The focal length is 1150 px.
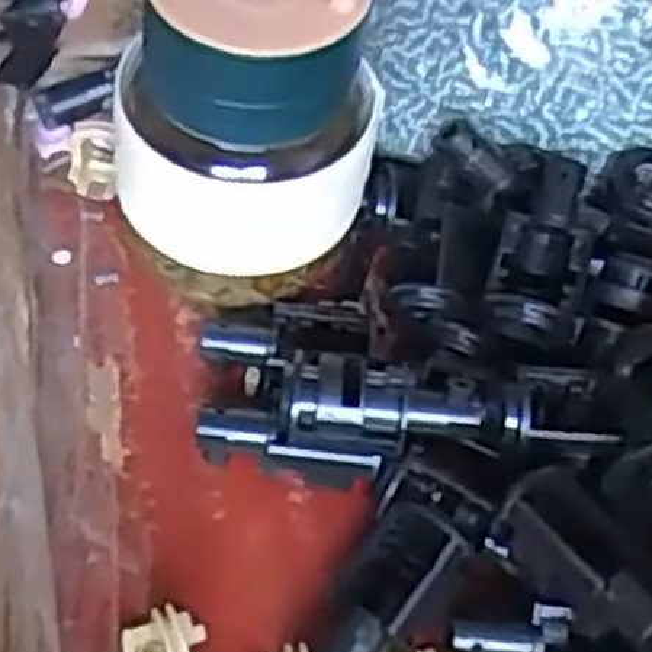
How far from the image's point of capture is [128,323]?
0.36 metres

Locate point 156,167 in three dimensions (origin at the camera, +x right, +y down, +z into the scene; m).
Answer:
(-0.048, -0.044, 0.318)

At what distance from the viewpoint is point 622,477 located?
309 mm

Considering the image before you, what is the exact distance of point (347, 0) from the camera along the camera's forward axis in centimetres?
29.2

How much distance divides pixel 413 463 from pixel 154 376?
0.282ft

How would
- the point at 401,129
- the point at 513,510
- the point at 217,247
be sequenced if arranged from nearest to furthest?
the point at 513,510 < the point at 217,247 < the point at 401,129

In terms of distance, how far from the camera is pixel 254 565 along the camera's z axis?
1.062 feet

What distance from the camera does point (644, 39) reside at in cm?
33.9

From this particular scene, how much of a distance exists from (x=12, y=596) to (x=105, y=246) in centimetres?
12.5

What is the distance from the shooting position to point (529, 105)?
35.0 cm

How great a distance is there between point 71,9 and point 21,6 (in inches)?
0.76

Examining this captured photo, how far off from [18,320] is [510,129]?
0.529 ft

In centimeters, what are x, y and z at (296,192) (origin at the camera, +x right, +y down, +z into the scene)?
(-0.8, -3.7, 31.8)

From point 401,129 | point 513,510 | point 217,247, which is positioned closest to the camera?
point 513,510

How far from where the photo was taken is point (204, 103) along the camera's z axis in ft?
0.98

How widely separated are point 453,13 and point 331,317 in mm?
100

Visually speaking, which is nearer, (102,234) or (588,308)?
(588,308)

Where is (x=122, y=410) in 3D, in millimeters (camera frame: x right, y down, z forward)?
(-61, 25, 346)

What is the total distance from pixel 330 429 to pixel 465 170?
0.09 meters

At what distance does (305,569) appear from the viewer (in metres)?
0.32

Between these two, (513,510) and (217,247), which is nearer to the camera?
(513,510)

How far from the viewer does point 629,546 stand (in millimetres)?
306

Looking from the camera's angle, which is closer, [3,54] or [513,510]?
[513,510]
